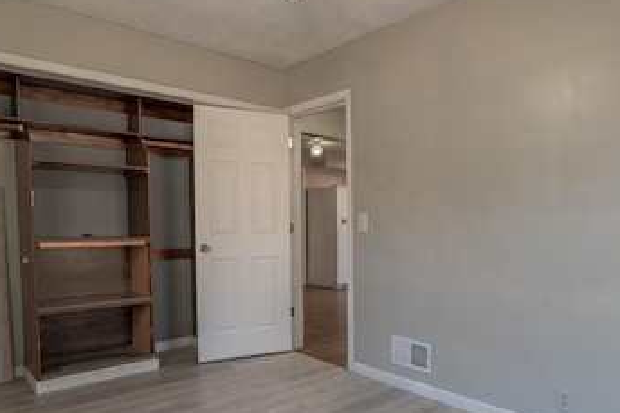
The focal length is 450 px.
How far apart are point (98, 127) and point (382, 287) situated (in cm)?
272

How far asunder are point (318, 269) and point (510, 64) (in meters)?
6.31

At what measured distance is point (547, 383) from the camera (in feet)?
7.54

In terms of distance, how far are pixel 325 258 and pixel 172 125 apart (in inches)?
172

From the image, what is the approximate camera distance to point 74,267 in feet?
13.5

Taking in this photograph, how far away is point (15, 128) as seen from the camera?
12.4 feet

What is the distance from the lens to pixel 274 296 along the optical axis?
4.23 metres

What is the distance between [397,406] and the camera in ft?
9.37

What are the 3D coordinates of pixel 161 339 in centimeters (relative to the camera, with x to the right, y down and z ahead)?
(-136, 129, 448)

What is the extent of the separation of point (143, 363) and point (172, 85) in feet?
7.36

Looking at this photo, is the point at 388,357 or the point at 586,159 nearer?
the point at 586,159

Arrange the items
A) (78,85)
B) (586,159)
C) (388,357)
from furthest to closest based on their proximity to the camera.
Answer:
(78,85)
(388,357)
(586,159)

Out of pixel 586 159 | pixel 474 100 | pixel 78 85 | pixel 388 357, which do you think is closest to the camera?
pixel 586 159

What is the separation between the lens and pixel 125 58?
3.76m

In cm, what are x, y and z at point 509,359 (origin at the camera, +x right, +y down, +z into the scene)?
(121, 92, 249)

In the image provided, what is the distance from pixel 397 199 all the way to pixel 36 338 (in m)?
2.70

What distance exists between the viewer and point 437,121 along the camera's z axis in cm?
301

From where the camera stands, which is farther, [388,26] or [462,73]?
[388,26]

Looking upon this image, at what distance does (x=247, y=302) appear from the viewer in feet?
13.5

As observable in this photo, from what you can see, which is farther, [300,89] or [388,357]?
[300,89]

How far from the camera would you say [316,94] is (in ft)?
13.4

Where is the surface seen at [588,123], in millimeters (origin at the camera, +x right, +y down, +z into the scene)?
(1462, -433, 2197)

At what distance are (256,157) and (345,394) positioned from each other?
7.22 ft
